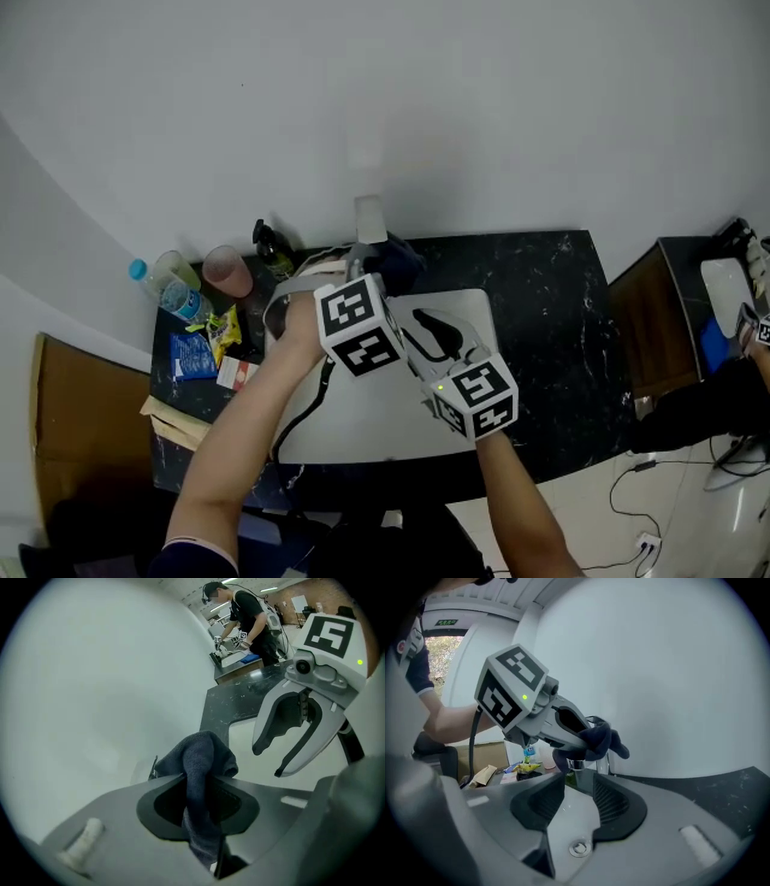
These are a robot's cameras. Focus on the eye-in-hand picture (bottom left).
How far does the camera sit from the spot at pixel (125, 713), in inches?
6.6
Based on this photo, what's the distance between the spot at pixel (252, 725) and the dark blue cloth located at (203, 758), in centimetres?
21.7
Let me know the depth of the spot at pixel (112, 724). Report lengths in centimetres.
14.3
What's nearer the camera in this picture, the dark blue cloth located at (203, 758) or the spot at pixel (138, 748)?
dark blue cloth located at (203, 758)
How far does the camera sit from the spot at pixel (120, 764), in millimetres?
139
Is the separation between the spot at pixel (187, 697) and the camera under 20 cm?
No.
